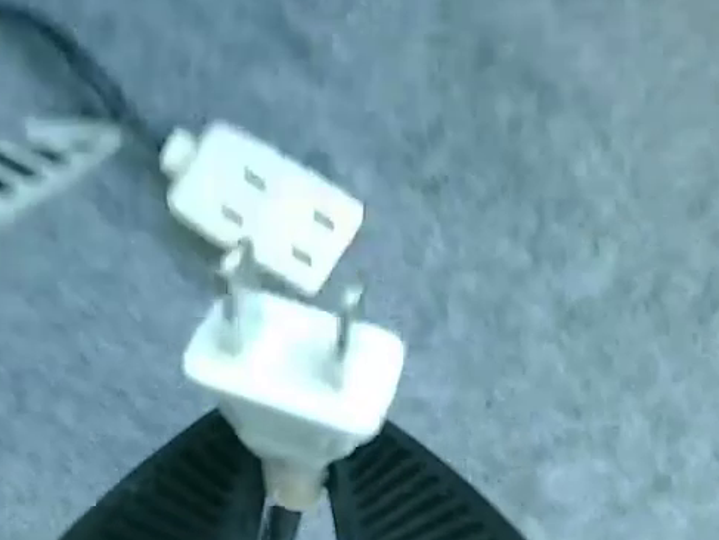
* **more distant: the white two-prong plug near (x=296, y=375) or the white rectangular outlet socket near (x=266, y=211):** white rectangular outlet socket
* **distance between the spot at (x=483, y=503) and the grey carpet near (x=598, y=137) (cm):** 14.0
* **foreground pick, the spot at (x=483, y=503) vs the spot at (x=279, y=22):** spot at (x=483, y=503)
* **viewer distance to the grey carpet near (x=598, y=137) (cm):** 20.1
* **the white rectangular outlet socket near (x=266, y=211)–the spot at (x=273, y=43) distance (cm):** 5.0
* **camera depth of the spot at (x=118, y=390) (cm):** 21.1
